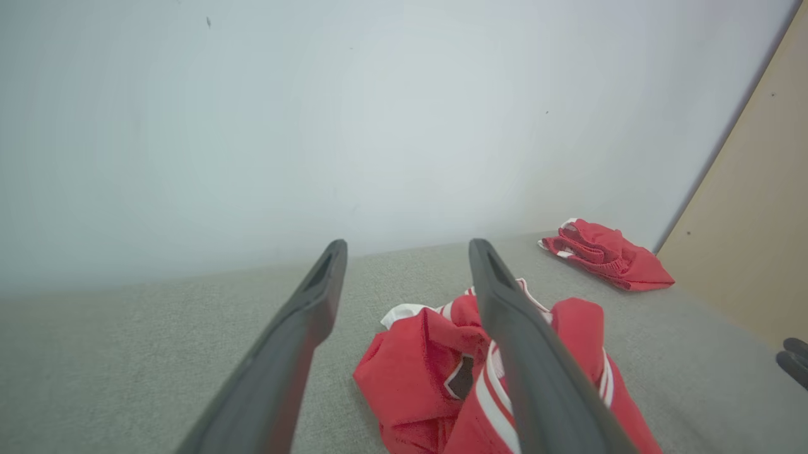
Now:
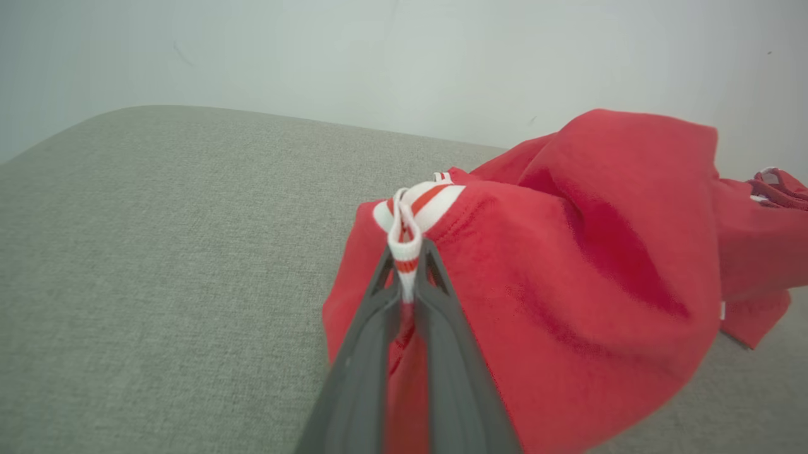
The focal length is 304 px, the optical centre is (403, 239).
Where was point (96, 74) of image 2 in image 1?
out of view
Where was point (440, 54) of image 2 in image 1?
[219, 168]
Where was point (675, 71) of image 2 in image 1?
[470, 144]
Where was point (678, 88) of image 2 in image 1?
[477, 157]
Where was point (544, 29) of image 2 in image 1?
[332, 128]
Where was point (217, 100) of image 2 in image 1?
out of view
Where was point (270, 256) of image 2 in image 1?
out of view
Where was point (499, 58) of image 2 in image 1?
[293, 161]
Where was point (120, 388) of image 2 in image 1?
out of view
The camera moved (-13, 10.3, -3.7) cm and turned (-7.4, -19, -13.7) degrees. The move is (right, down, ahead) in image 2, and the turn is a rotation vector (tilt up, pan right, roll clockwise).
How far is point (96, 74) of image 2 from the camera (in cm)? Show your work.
Match in image 1: out of view, so can't triangulate
Estimated depth ≈ 45.4 cm
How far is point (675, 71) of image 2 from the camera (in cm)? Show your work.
Match in image 1: (470, 144)
Lens distortion: too large to triangulate
Estimated depth ≈ 49.9 cm
